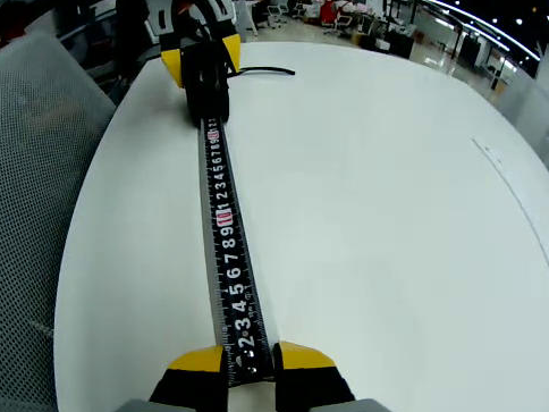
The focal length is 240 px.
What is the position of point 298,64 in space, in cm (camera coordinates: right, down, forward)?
(5.2, -27.7, 40.8)

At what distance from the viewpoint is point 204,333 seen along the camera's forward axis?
123 mm

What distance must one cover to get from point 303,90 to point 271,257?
26.8 centimetres

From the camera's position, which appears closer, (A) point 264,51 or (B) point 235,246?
(B) point 235,246

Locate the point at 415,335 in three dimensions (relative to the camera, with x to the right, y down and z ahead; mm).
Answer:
(100, 85, 127)

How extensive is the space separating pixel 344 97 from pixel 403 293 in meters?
0.285

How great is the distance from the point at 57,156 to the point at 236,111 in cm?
22.1

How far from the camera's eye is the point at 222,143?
8.32 inches

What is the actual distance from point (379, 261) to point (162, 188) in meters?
0.184

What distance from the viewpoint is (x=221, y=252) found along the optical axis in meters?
0.142

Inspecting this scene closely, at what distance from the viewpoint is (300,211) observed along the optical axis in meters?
0.184

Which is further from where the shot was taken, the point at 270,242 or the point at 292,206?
the point at 292,206

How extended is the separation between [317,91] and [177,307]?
32.8cm

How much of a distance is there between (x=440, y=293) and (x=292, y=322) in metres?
0.122

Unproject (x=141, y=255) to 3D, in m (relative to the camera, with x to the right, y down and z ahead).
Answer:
(-0.096, 0.034, 0.151)

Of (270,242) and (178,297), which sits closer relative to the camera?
(178,297)

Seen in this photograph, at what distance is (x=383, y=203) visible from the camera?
196 millimetres

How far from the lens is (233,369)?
0.311 feet

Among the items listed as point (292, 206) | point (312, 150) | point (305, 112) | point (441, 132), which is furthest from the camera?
point (441, 132)

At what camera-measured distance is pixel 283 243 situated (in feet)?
0.542

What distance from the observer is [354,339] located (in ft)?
0.413

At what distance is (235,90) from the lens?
1.032 ft

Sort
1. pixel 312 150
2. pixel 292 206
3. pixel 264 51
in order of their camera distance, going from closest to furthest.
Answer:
1. pixel 292 206
2. pixel 312 150
3. pixel 264 51
